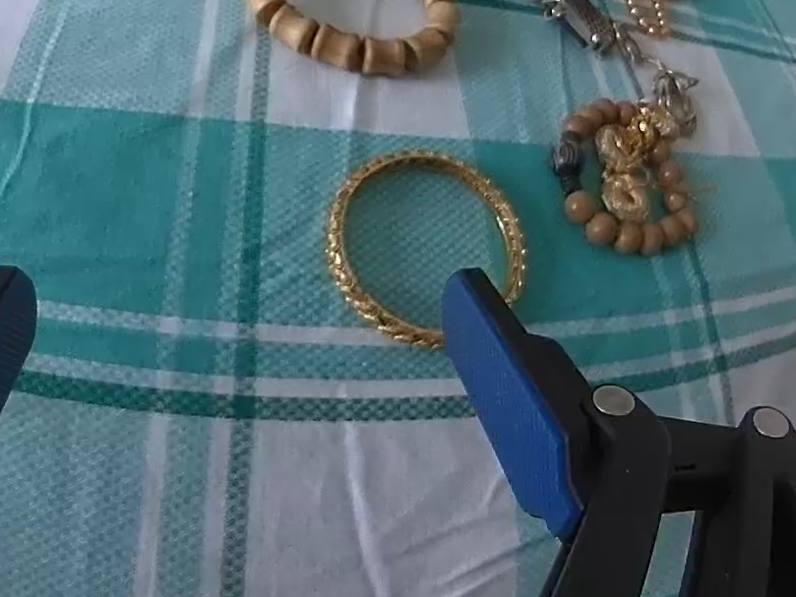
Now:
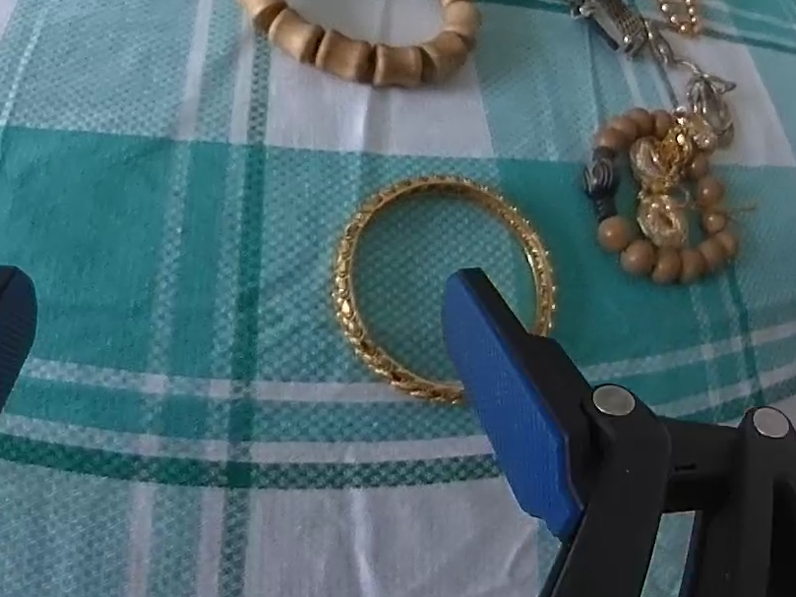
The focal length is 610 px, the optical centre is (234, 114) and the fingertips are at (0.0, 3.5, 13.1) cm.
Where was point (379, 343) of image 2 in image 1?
[367, 292]
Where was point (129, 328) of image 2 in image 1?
[146, 278]
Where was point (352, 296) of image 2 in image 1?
[343, 251]
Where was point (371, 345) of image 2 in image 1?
[360, 292]
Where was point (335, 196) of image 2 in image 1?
[327, 167]
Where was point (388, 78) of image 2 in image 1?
[375, 67]
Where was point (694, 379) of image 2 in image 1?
[657, 341]
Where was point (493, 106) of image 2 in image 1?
[470, 94]
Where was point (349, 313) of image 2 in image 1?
[340, 265]
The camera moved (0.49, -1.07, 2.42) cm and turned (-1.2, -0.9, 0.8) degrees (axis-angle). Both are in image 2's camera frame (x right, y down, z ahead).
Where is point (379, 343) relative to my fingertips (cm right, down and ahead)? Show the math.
Same point in image 1: (367, 292)
Lens distortion: too large to triangulate
Depth ≈ 14.8 cm
Right of the camera ≈ 3.8 cm
Down from the camera ≈ 6.0 cm
Offset = (right, down, depth) − fingertips = (3.8, 6.0, 14.8) − (0.0, 3.5, 13.1) = (3.8, 2.5, 1.7) cm
Between the fingers? no
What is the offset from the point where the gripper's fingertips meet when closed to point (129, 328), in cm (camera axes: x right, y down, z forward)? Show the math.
Same point in image 1: (146, 278)
Lens distortion: too large to triangulate
Depth ≈ 14.7 cm
Right of the camera ≈ -2.7 cm
Down from the camera ≈ 5.5 cm
Offset = (right, down, depth) − fingertips = (-2.7, 5.5, 14.7) − (0.0, 3.5, 13.1) = (-2.7, 2.0, 1.6) cm
Between the fingers? no
